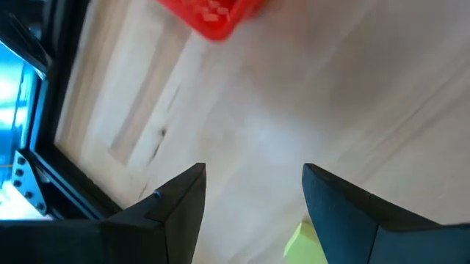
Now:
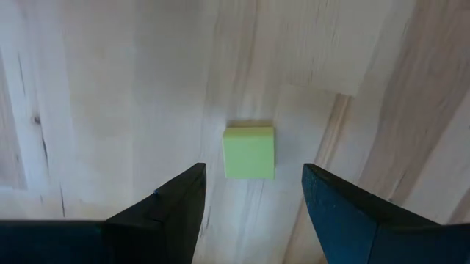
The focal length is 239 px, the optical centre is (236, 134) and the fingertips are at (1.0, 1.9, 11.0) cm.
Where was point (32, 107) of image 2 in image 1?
[166, 122]
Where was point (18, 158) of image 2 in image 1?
[133, 145]
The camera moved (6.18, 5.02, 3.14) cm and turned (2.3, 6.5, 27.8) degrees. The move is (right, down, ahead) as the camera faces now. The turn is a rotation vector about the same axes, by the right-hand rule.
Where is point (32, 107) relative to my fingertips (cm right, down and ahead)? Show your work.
Same point in image 1: (166, 122)
Lens distortion: small
Corrected for the turn = (166, 122) rotated by (-2.3, -6.5, -27.8) degrees = (141, 173)
Parallax in x = 141 - 32 = 109 px
Pixels from centre = 141 - 236 = -95 px
Depth = (focal length * move right - pixels from centre * move ahead) / parallax = (239 * 6.18 - (-95) * 3.14) / 109 = (1477.02 - (-298.3)) / 109 = 1775.32 / 109 = 16.3 cm
Right of the camera ≈ -14.2 cm
Down from the camera ≈ -1.9 cm
Offset = (right, down, depth) - fingertips = (-14.2, -1.9, 16.3) - (1.0, 1.9, 11.0) = (-15.2, -3.8, 5.3) cm
Would closing now pinch that exact spot? no
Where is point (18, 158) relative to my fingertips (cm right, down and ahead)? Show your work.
Same point in image 1: (133, 145)
Lens distortion: small
Corrected for the turn = (133, 145) rotated by (-2.3, -6.5, -27.8) degrees = (120, 212)
Parallax in x = 120 - 18 = 102 px
Pixels from centre = 120 - 236 = -116 px
Depth = (focal length * move right - pixels from centre * move ahead) / parallax = (239 * 6.18 - (-116) * 3.14) / 102 = (1477.02 - (-364.24)) / 102 = 1841.26 / 102 = 18.1 cm
Right of the camera ≈ -16.8 cm
Down from the camera ≈ 1.9 cm
Offset = (right, down, depth) - fingertips = (-16.8, 1.9, 18.1) - (1.0, 1.9, 11.0) = (-17.8, 0.0, 7.1) cm
Would closing now pinch that exact spot? no
